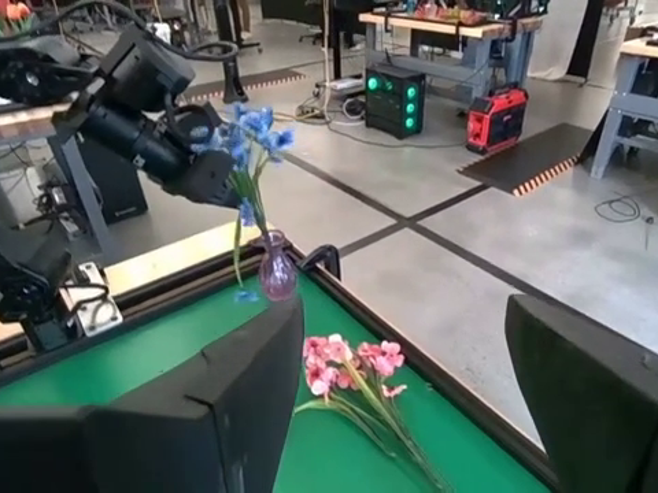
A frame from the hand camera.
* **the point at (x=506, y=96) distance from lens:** 2.99 meters
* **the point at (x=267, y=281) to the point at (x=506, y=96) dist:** 2.88 meters
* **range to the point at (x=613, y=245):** 2.15 meters
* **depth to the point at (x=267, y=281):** 0.69 meters
